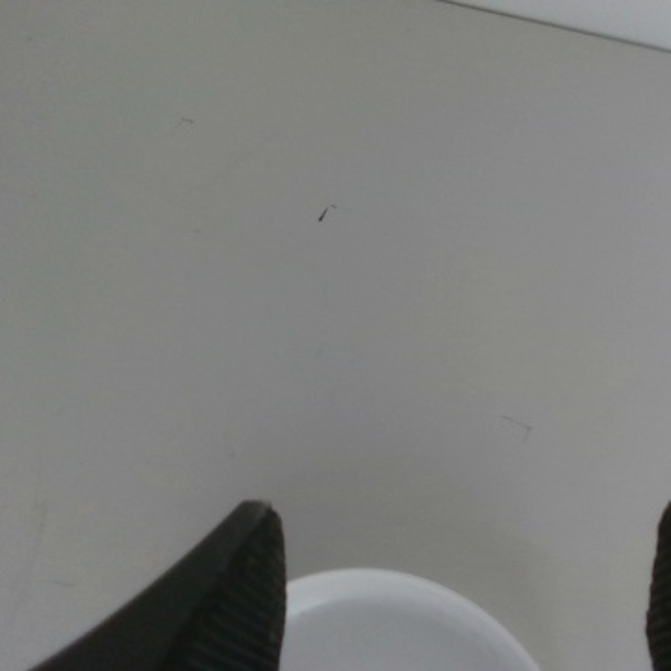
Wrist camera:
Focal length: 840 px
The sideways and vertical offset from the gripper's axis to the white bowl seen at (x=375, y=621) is 2.8 centimeters to the left and 17.0 centimeters down.
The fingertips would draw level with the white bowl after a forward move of 19.7 centimeters.
